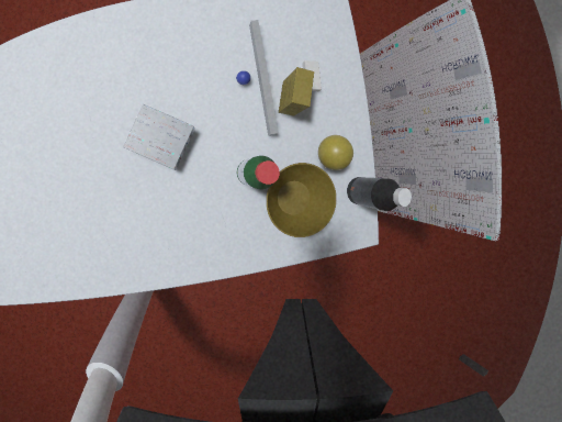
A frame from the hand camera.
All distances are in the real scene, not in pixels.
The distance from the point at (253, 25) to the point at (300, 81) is 0.161 m.
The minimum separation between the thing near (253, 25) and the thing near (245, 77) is 0.017 m.
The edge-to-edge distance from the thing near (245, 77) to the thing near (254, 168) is 0.135 m.
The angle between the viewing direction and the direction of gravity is 18 degrees.
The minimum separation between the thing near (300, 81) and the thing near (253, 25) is 0.012 m.
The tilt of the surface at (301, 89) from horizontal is 0 degrees.
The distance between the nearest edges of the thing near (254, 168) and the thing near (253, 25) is 0.050 m.
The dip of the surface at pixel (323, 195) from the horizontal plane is 57 degrees.
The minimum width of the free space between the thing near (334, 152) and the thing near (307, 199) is 0.018 m.
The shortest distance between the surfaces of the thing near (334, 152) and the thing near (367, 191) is 0.042 m.
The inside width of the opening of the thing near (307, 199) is 0.124 m.
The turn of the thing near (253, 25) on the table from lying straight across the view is 80 degrees.
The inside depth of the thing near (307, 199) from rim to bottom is 0.048 m.
